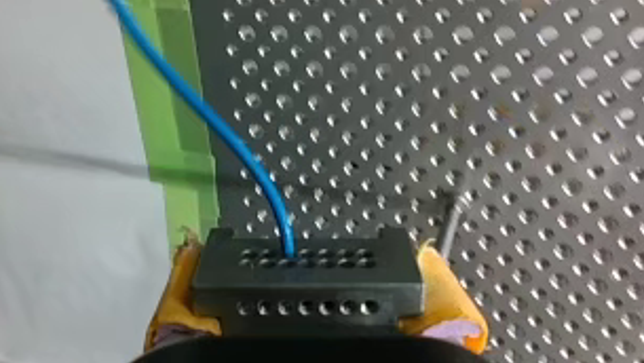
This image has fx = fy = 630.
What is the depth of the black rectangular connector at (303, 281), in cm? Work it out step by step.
Real size ≈ 4.0 cm
Opposite edges: (193, 281), (421, 281)
Size in the image = 421 - 193 = 228 px
Depth = focal length * real size / size in the image = 630 * 4.0 / 228 = 11.1 cm
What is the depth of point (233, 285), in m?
0.11
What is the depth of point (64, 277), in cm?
52.0
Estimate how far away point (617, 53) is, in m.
0.30
